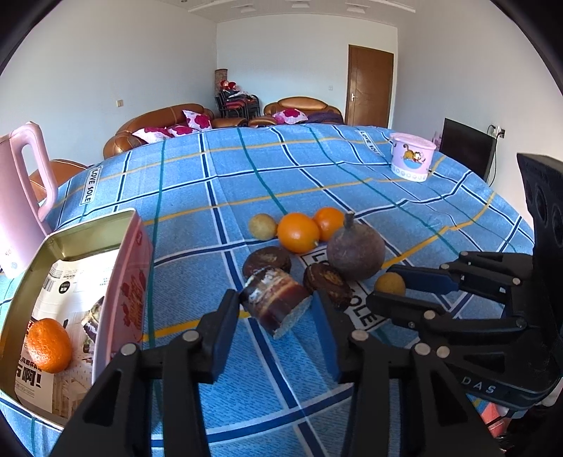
camera to the point at (321, 233) distance pls
Tell me briefly.
=> Looks like 20 cm.
Compared to the point at (115, 293), how much farther from the lens is the point at (105, 175)? Answer in a sentence.
=> My estimate is 19 cm.
Range to the point at (442, 321)? Tell me briefly.
=> 8 cm.
How far away from the viewer does the point at (296, 368) sit? Answer in a sentence.
=> Its depth is about 12 cm.
